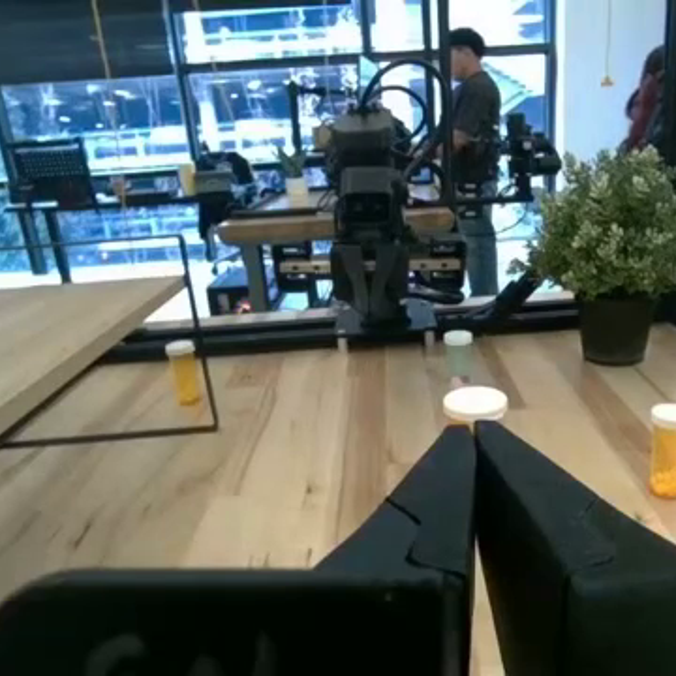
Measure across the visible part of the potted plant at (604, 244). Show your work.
True span: about 14.8 cm
Edge pixels: (542, 205), (672, 288)
Apparent span = sqrt((672 - 542)^2 + (288 - 205)^2) = 154 px
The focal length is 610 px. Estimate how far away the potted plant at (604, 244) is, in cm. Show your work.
Distance = focal length * true span / apparent span = 610 * 14.8 / 154 = 58.6 cm
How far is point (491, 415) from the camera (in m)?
0.416
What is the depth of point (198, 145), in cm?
377.3
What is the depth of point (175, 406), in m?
0.620
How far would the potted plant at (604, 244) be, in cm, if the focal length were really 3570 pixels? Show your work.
Distance = focal length * true span / apparent span = 3570 * 14.8 / 154 = 343.1 cm
